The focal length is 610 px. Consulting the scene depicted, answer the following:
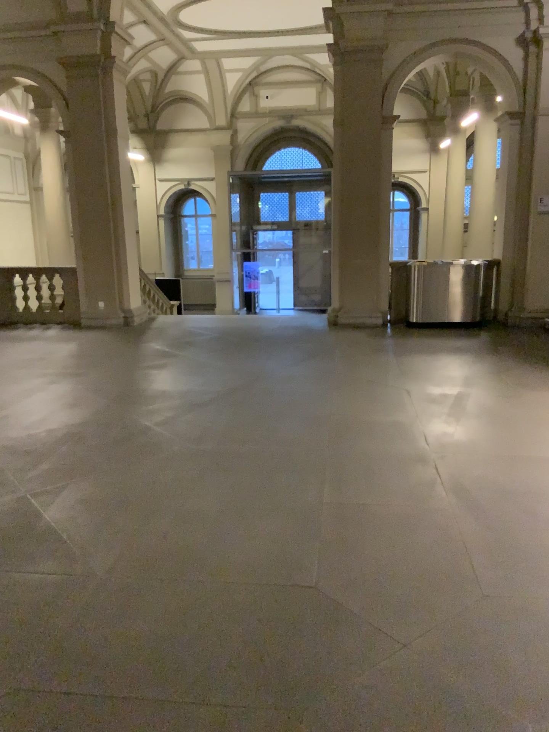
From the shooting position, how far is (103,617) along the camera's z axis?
252cm

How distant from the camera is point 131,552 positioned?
119 inches

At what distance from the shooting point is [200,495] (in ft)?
12.1

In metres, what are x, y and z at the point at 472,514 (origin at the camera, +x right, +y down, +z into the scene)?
(1.09, 0.86, 3.35)

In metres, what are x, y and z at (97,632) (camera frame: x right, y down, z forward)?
(-0.70, 1.09, 2.43)

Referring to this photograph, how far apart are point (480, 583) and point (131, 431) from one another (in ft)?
9.72

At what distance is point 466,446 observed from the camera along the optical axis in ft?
14.4

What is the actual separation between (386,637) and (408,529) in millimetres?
909

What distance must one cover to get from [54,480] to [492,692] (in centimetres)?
284

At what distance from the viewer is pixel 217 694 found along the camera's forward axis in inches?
82.9

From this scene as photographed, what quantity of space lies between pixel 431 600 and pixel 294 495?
48.2 inches

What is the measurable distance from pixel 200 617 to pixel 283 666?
1.46ft

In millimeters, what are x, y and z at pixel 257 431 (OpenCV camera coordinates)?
(-126, 580, 4801)

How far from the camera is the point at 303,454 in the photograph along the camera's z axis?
4309mm

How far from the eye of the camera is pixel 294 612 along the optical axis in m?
2.54

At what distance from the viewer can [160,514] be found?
135 inches

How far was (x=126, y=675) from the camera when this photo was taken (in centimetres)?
220
